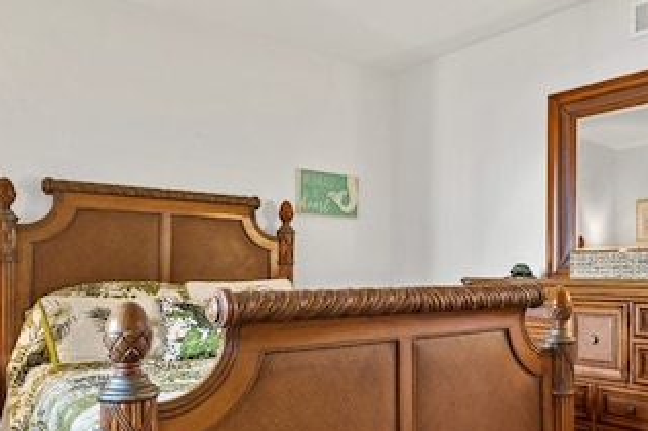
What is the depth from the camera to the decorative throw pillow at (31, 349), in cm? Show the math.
Edge pixels: (41, 300), (9, 388)
Actual size across the line of sight ~ 42.8 cm
Apparent size = sqrt((41 - 9)**2 + (388 - 300)**2) = 94 px
Focal length ~ 610 px
Depth = focal length * actual size / apparent size = 610 * 42.8 / 94 = 277.7 cm
